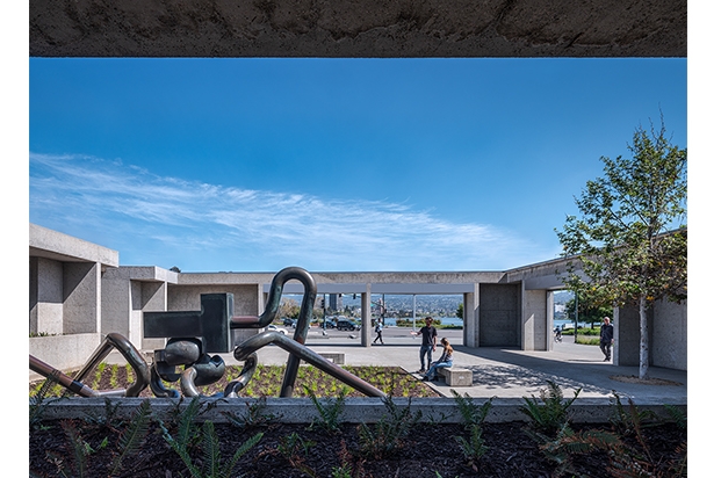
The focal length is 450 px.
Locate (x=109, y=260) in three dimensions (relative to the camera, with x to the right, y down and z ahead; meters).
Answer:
(-9.19, 0.79, 16.62)

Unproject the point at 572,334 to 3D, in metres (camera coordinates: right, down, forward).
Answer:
(21.57, 9.73, 46.28)

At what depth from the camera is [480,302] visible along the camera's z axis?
76.7 ft

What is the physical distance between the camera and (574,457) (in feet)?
8.17

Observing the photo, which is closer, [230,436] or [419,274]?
[230,436]

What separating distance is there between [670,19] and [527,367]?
47.0 feet

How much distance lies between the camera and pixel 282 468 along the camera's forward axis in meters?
2.44

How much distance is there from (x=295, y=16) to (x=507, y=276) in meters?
21.9

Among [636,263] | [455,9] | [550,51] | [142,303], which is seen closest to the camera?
[455,9]

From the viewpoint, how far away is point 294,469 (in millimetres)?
2421

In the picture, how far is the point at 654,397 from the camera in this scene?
11.4 ft

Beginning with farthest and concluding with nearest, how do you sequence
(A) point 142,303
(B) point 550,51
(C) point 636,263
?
(A) point 142,303, (C) point 636,263, (B) point 550,51

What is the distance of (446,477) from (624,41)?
253cm

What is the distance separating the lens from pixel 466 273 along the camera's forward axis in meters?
22.4

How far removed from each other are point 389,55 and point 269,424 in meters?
2.41

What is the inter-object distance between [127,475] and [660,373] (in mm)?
15750

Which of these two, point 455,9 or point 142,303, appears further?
point 142,303

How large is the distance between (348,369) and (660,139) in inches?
412

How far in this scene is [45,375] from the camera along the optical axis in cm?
396

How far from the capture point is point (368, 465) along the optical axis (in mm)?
2440

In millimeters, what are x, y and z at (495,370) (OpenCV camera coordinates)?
(4132, 4045, 13985)

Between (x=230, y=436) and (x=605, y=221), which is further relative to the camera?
(x=605, y=221)

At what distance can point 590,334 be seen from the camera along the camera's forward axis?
1671 inches
